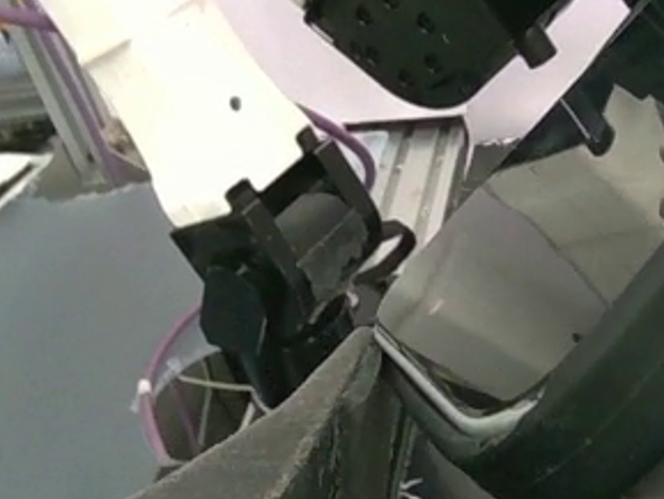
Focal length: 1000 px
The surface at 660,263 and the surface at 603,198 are 3.9 cm apart.
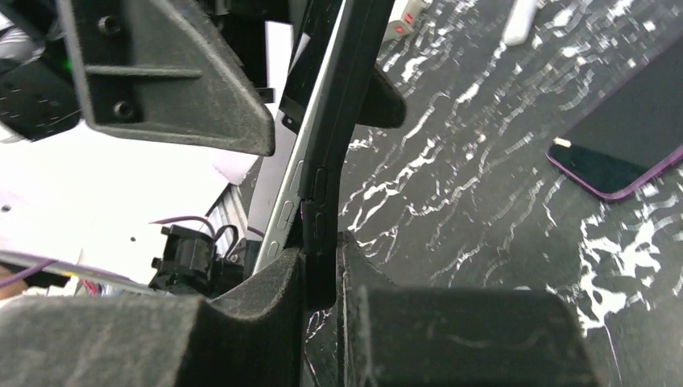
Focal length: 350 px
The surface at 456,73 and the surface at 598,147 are 20.1 cm apart.
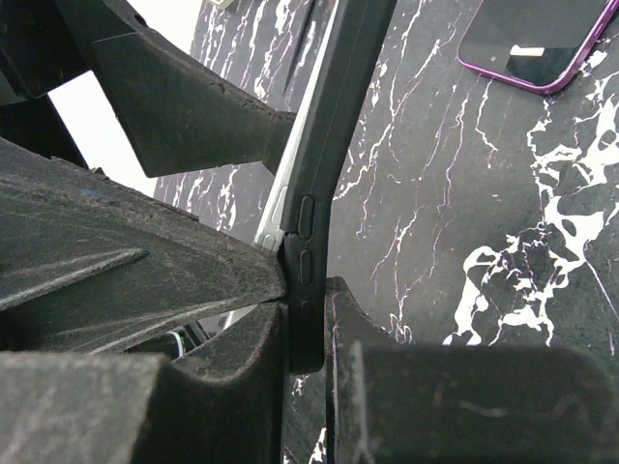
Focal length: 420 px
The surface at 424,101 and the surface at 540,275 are 13.5 cm apart.
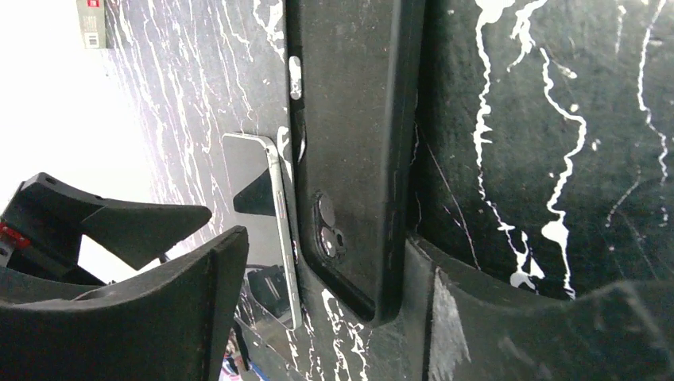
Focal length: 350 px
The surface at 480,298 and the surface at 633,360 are 3.6 cm apart.
